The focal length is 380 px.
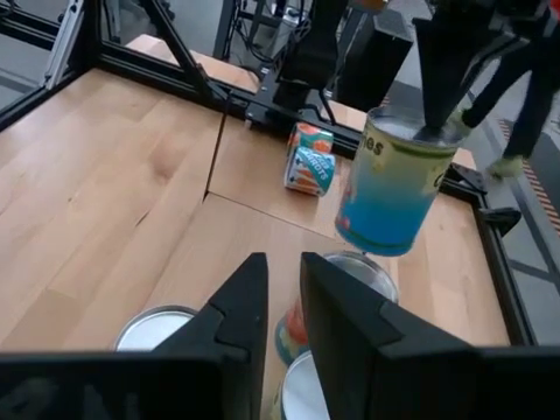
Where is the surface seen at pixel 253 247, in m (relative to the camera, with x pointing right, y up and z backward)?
(-0.029, -0.041, -0.410)

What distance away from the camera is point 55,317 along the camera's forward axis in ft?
1.087

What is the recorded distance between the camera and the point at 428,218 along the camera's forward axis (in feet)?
2.040

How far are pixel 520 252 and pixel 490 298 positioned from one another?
1929mm

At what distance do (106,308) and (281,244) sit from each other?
7.58 inches

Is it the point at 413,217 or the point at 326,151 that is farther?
the point at 326,151

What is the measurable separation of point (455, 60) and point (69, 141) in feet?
1.532

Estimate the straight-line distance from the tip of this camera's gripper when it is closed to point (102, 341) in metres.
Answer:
0.294

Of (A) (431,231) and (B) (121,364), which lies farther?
(A) (431,231)

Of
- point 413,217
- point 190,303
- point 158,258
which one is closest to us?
point 413,217

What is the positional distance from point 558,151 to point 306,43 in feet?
12.011

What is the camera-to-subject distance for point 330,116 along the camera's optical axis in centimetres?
66.4

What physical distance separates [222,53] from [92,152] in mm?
1750

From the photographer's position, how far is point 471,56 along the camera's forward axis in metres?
0.278

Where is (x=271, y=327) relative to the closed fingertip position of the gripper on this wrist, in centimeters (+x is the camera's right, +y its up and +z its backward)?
(-1.1, -9.1, -24.4)

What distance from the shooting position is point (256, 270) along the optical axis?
3.54 inches

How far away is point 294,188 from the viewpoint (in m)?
0.559

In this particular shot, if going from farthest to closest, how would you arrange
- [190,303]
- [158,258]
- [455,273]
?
[455,273], [158,258], [190,303]

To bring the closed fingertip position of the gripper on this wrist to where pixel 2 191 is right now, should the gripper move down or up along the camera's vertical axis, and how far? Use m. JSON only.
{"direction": "up", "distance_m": 0.039}

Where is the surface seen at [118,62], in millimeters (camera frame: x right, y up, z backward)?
(-283, 259, -639)

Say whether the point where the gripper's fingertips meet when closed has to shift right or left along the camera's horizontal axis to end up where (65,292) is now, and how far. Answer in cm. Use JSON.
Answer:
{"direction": "left", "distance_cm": 21.0}

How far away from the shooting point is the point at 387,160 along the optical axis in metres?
0.270

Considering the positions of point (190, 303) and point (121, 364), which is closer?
point (121, 364)

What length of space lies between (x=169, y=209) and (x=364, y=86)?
7.426 feet

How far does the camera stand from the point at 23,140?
1.545ft

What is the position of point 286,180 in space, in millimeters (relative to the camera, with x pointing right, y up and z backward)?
(8, 44, -558)

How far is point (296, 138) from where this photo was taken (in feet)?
1.871
